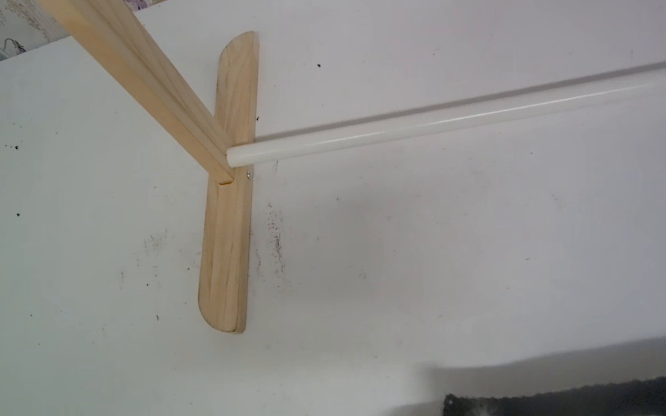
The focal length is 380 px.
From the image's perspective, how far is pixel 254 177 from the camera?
0.940ft

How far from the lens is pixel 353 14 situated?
0.323 meters

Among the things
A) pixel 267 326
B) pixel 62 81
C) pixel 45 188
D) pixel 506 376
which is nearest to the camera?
pixel 506 376

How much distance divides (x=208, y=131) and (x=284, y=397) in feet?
0.537

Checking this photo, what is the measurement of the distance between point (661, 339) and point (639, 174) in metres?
0.087

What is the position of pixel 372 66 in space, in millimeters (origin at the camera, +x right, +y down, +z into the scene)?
(29, -97, 299)

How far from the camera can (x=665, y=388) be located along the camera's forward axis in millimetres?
164

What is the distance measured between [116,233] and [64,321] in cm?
7.2

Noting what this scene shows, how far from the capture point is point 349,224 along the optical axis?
25.4 centimetres

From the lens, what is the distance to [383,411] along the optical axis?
0.206 meters

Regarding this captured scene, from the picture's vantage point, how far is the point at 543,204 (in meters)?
0.231

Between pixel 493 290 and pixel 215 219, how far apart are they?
0.609 ft

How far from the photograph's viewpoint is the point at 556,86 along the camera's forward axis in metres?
0.258

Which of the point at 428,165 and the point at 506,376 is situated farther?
the point at 428,165

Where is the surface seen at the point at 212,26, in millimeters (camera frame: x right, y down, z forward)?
(-108, -150, 357)

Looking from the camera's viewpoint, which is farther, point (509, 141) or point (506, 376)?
point (509, 141)

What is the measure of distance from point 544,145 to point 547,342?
4.45 inches

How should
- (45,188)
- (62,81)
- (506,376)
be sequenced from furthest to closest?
(62,81) > (45,188) > (506,376)

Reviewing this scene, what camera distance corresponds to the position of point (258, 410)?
8.73 inches

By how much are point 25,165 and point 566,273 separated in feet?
1.452

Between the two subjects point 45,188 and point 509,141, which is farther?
point 45,188

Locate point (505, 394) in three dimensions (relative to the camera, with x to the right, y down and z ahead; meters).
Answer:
(0.092, 0.094, 0.197)

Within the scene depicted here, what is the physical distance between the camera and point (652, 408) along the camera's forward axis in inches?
6.38
